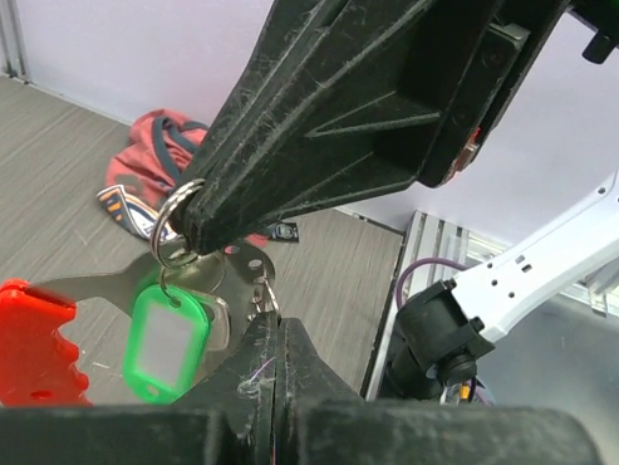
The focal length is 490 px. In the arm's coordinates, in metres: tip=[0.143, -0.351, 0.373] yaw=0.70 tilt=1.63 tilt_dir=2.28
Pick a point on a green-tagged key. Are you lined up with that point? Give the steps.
Green-tagged key: at (168, 337)
Going straight down, the gripper lands: below the picture
Offset right in the picture ≈ -0.031 m
Offset up in the picture ≈ -0.008 m, ignoring height (the point only appears above the landing spot because of the viewpoint)
Picture right, in the arm's axes = (cos(yaw), sin(yaw)) = (cos(0.70), sin(0.70)) = (0.765, 0.644)
Picture up, in the arm's axes = (-sin(yaw), cos(yaw)) = (-0.644, 0.765)
Move = offset right × picture right + offset up × picture up = -0.031 × (0.765, 0.644) + (-0.008) × (-0.644, 0.765) = (-0.019, -0.026) m
Target = tip + move = (0.143, -0.351) + (-0.019, -0.026) = (0.124, -0.377) m
Length of the move = √((-0.019)² + (-0.026)²) = 0.032 m
Lined up (within 0.02 m)? 0.032 ≥ 0.02, so no
